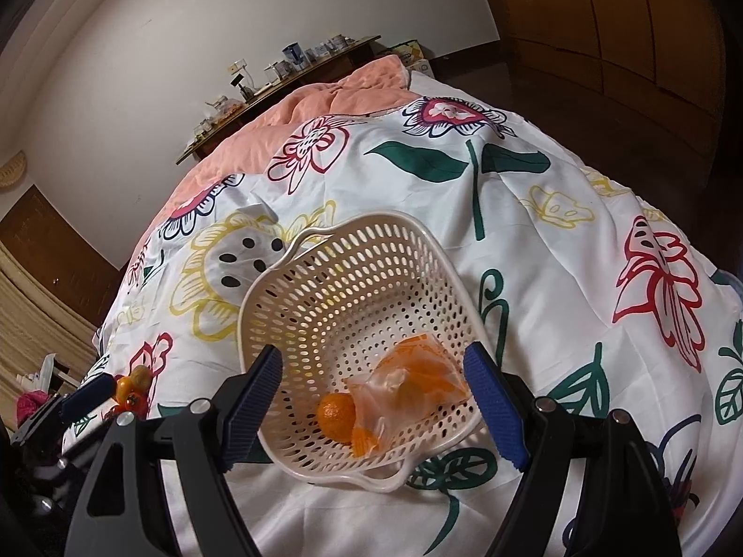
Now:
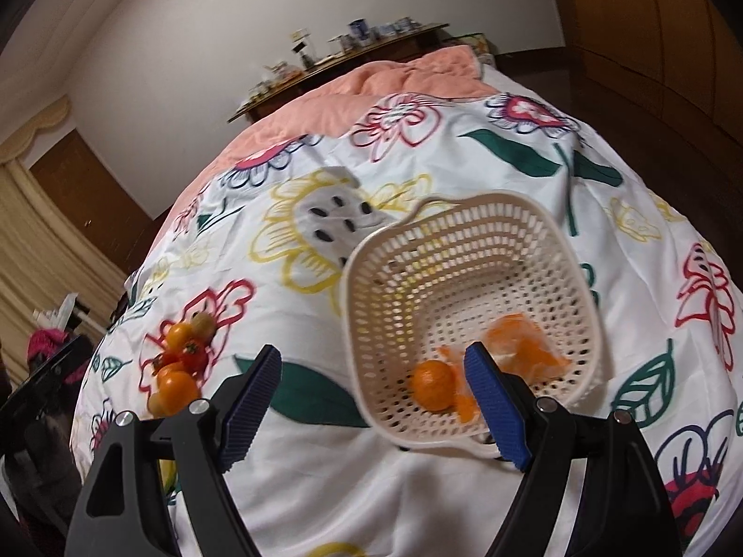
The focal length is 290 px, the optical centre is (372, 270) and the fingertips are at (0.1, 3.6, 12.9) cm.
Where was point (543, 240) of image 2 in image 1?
[427, 256]
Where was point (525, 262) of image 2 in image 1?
[421, 279]
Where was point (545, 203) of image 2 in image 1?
[444, 211]
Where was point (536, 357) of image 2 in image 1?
[429, 384]
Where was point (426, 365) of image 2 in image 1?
[327, 399]
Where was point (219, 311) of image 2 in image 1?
[153, 363]
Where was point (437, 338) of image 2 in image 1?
[345, 368]
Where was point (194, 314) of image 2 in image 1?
[135, 368]
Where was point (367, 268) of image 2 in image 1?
[262, 311]
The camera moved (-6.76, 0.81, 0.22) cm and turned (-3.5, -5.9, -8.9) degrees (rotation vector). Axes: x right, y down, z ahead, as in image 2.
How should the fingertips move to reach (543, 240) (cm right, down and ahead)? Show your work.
Match in image 1: (427, 256)
Lens distortion: too large to triangulate
Estimated depth ≈ 18.7 cm
Right of the camera ≈ 12.6 cm
Down from the camera ≈ -2.2 cm
From the fingertips = (right, down, depth) - fingertips = (12.6, -2.2, 18.7) - (0.1, 3.6, 12.9) = (12.5, -5.8, 5.8) cm
Between the fingers? no
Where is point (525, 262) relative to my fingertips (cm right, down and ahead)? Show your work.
Match in image 1: (421, 279)
Lens distortion: too large to triangulate
Estimated depth ≈ 22.1 cm
Right of the camera ≈ 12.9 cm
Down from the camera ≈ -0.7 cm
From the fingertips = (right, down, depth) - fingertips = (12.9, -0.7, 22.1) - (0.1, 3.6, 12.9) = (12.8, -4.3, 9.2) cm
Between the fingers? no
